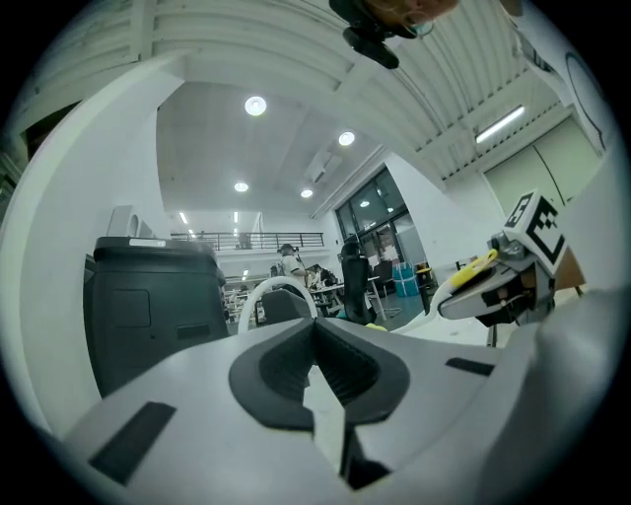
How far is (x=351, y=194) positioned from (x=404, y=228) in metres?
2.757

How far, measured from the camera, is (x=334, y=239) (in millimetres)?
6942

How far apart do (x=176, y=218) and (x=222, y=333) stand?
249.71 inches

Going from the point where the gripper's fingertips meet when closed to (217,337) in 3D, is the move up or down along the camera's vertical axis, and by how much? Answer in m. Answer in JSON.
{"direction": "down", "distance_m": 0.285}

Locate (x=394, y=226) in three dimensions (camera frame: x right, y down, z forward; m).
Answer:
(2.935, -0.759, 4.900)

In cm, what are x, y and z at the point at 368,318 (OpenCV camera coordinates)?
(51.5, 65.9, 125.9)

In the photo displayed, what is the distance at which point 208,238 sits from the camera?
5.103 m

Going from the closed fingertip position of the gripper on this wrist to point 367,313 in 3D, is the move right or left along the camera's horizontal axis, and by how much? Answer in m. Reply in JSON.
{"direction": "right", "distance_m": 0.499}

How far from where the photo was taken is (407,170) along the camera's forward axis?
12.984 feet

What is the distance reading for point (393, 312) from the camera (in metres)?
2.451

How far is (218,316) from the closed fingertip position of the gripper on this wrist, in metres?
0.582

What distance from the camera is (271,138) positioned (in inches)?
144.19

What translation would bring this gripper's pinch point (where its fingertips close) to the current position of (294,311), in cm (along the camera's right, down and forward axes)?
(-12.2, 33.5, 74.8)

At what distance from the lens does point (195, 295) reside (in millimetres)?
442

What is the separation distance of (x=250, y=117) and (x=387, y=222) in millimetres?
5404

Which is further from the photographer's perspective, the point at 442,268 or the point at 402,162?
the point at 402,162

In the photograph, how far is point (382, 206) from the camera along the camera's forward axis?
17.183 ft

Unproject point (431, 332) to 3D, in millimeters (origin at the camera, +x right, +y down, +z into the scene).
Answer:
(501, 363, 479)

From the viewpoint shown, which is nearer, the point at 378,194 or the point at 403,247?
the point at 403,247

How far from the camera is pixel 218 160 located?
379.1 cm

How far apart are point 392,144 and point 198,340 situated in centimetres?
266.0

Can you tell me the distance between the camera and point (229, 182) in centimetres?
466.6

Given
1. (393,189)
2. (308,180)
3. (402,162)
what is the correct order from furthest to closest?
(308,180) > (393,189) > (402,162)

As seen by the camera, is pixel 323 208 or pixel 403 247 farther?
pixel 323 208

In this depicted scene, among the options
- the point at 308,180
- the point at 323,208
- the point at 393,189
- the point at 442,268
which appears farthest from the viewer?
the point at 323,208

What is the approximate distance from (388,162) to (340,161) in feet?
5.648

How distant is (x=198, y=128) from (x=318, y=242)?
20.912ft
